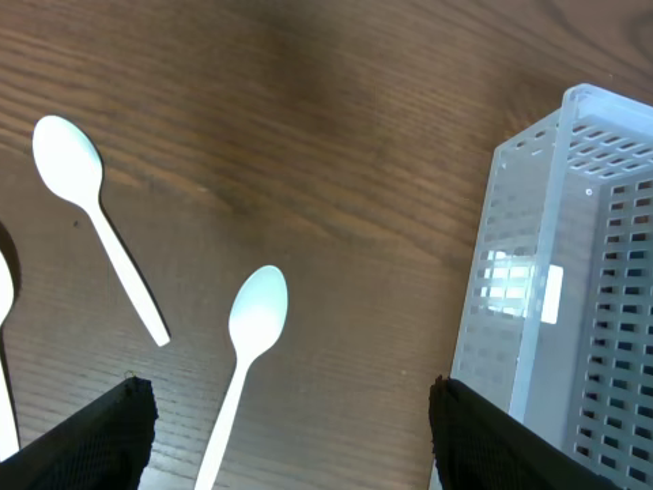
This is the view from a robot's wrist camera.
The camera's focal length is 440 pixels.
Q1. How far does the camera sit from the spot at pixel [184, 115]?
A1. 30.1 centimetres

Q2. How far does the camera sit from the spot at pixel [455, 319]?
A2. 34.3 centimetres

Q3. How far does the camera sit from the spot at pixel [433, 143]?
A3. 35.0 centimetres

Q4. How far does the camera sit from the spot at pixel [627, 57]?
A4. 40.7 centimetres

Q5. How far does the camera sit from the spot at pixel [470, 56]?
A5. 36.5 centimetres

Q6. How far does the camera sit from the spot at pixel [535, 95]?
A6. 37.9 centimetres

